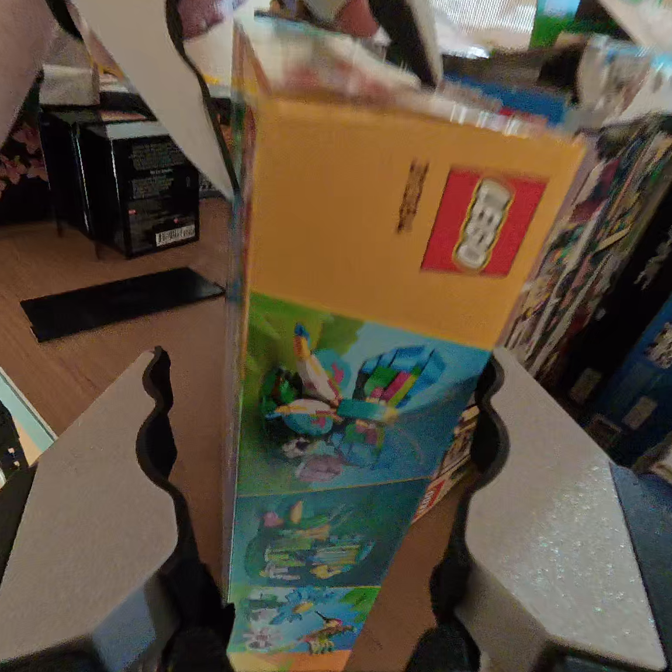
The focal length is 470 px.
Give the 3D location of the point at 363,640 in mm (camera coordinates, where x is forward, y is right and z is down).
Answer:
(248, 15, 172)

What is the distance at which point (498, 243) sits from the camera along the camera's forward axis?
9.6cm

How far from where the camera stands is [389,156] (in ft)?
0.276

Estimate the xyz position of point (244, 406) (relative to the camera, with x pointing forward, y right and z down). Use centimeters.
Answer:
(11.0, -2.2, 1.7)

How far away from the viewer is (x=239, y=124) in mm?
124

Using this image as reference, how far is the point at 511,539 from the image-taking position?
0.233 feet

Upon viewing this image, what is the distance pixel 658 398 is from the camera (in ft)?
1.191

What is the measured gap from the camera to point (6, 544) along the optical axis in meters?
0.067

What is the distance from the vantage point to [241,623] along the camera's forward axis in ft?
0.544

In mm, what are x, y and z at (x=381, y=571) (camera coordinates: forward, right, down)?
(159, 16, 84)

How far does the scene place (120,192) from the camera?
0.522 m

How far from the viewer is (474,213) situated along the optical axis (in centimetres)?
9.2
